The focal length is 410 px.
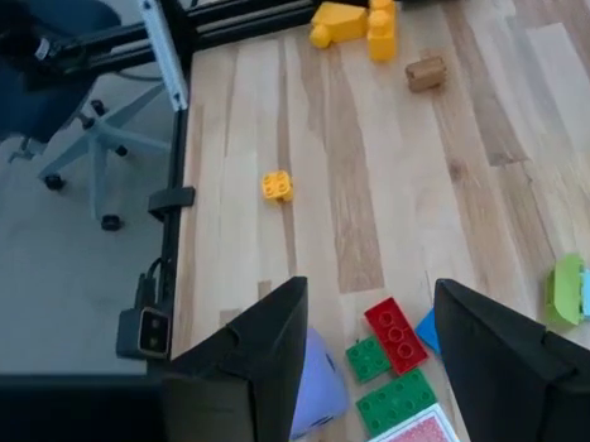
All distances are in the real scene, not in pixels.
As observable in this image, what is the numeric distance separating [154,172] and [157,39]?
1191 millimetres

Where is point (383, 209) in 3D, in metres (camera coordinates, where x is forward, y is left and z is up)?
(0.440, -0.097, 0.013)

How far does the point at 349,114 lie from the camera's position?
508 mm

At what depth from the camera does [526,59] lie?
1.537ft

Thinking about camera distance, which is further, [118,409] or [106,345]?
[106,345]

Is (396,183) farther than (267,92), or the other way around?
(267,92)

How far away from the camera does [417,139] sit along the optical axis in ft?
1.53

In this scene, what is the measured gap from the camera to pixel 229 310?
443 mm

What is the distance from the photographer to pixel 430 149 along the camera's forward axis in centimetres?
45.5

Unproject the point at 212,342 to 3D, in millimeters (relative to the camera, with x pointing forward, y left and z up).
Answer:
(70, 14, -20)

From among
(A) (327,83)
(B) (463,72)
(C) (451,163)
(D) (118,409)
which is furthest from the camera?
(A) (327,83)

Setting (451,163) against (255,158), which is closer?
(451,163)

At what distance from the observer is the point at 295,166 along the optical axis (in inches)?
19.60

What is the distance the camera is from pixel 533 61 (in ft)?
1.53

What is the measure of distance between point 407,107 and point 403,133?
0.124ft

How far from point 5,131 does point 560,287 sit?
1364 millimetres

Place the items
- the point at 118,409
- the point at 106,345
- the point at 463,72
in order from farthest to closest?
the point at 106,345
the point at 463,72
the point at 118,409

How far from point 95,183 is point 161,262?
4.230 feet

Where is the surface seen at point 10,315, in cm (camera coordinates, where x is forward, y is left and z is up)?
(160.3, 104.1, -34.7)

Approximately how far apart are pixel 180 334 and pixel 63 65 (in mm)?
502

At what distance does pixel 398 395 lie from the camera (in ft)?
1.13

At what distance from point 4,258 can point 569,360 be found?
2061mm

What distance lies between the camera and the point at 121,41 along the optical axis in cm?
67.9
